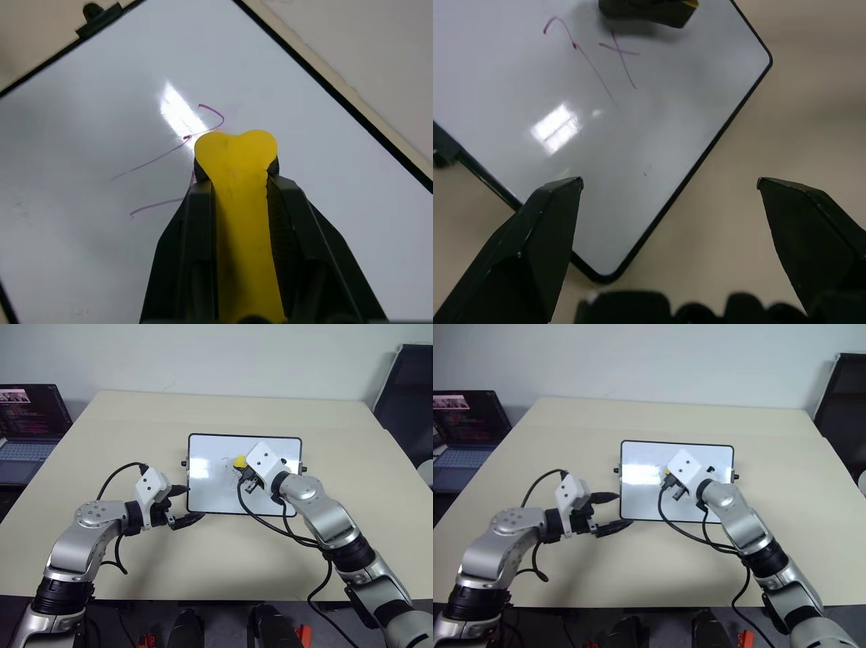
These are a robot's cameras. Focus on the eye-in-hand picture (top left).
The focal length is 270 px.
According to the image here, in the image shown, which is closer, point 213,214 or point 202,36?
point 213,214

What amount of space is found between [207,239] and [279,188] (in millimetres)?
29

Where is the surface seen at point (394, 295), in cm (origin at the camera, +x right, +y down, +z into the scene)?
(8.8, 6.5, 12.9)

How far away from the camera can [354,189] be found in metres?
0.139

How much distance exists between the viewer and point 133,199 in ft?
0.478

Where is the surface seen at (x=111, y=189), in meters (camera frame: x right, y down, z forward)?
(-0.056, 0.015, 0.148)

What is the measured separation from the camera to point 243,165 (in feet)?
0.326

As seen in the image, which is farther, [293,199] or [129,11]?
[129,11]

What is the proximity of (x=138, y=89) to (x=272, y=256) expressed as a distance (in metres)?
0.122

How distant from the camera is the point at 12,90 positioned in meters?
0.162

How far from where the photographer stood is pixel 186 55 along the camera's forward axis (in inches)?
6.40

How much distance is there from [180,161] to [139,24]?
0.094 metres

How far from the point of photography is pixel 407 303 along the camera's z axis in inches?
5.04

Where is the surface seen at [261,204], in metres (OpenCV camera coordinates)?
(0.017, 0.015, 0.092)

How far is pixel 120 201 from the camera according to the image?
0.478ft

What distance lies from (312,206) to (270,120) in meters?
0.083

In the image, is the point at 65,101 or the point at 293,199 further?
the point at 65,101

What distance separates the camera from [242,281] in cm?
8.1

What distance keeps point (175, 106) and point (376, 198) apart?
0.394 ft

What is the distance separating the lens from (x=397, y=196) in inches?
5.42

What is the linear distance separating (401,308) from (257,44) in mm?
161
